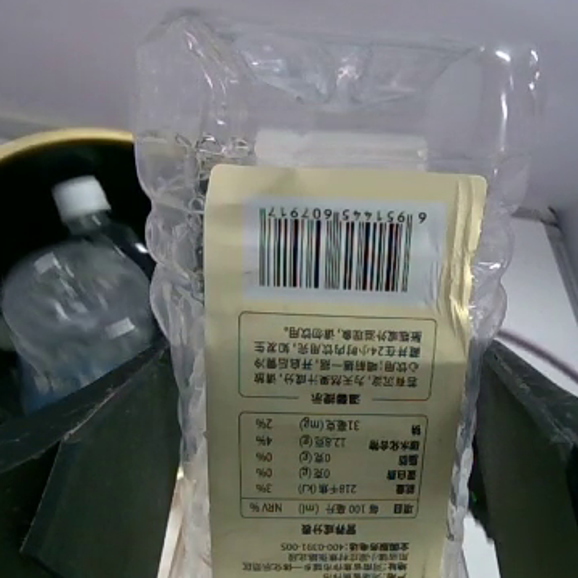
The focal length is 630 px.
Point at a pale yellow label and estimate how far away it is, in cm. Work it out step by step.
Position in the image: (338, 280)
Edge pixels: (207, 412), (458, 419)
Span in the image = √((458 - 207)² + (419 - 412)²) = 251 px
Real span ≈ 5.0 cm
Distance from the camera = focal length × real span / span in the image = 630 × 5.0 / 251 = 12.5 cm
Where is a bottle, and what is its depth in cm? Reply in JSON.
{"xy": [84, 210], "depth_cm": 40.8}
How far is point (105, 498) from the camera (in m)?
0.10
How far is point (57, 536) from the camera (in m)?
0.08
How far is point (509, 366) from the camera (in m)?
0.12
